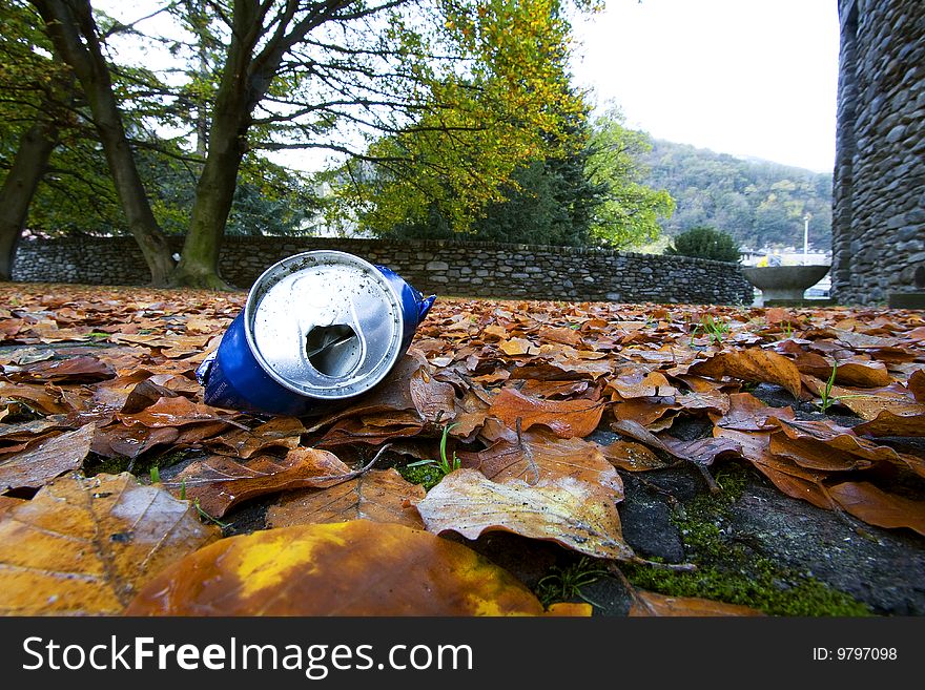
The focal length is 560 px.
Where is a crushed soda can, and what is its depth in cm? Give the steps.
Location: (313, 335)
Endpoints: (204, 390), (433, 295)
Span in the image = √((433 - 204)² + (390 - 295)²) = 248 px
True span ≈ 8.8 cm
Distance = focal length · true span / span in the image = 560 · 8.8 / 248 = 19.9 cm
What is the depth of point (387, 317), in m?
0.204
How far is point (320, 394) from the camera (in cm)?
18.4
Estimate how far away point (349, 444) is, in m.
0.184
